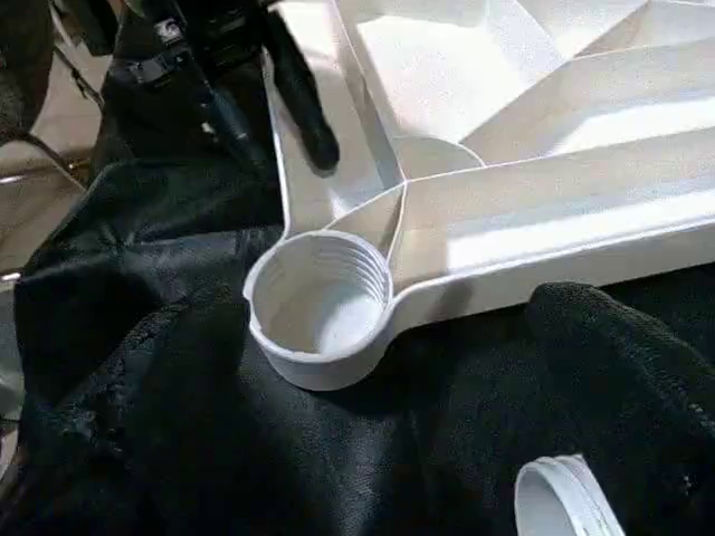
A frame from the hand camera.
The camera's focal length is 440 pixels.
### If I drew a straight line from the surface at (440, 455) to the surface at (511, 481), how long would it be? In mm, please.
27

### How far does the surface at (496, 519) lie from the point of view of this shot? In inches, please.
6

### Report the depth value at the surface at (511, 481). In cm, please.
16

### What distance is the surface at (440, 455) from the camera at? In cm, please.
16

